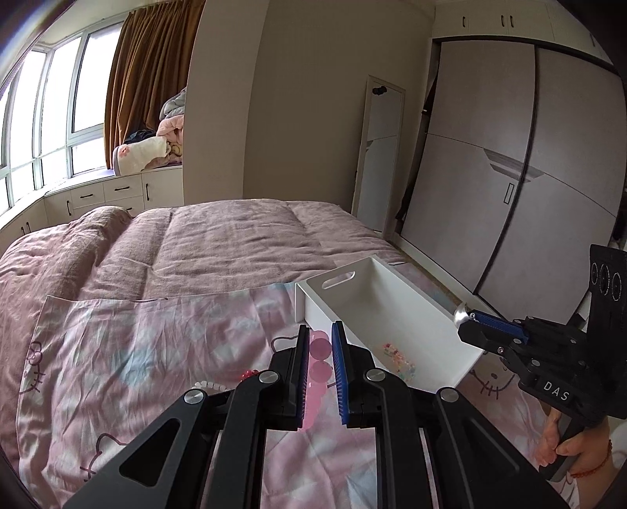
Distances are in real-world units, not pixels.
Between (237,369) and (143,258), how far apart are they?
429 mm

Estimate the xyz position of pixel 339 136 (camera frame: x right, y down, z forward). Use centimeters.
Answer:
(16.2, -94.6, 150.6)

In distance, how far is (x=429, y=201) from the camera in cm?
174.9

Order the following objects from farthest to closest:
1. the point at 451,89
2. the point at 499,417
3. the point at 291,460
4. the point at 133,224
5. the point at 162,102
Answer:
the point at 162,102 → the point at 451,89 → the point at 133,224 → the point at 499,417 → the point at 291,460

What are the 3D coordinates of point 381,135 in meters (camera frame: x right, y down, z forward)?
(0.505, -1.043, 1.609)

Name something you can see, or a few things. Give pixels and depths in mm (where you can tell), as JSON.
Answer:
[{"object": "pink bead bracelet", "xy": [318, 362]}, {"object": "red bracelet", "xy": [249, 375]}, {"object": "white tray", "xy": [427, 309], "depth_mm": 387}, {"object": "wardrobe", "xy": [510, 188], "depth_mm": 1085}]

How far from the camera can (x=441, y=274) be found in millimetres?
1732

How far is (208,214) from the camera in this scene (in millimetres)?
796

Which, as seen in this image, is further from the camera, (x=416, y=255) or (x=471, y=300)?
(x=416, y=255)

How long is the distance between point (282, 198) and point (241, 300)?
4.155 ft

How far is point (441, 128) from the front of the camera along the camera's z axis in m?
1.469

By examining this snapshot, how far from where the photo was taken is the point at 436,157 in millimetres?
1593

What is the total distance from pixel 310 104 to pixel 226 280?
4.503ft

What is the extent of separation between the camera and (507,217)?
114.9 cm

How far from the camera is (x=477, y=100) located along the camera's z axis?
108.9 cm

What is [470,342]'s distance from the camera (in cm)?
15.3

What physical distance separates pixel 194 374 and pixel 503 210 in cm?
172.0

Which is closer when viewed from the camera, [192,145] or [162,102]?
[192,145]
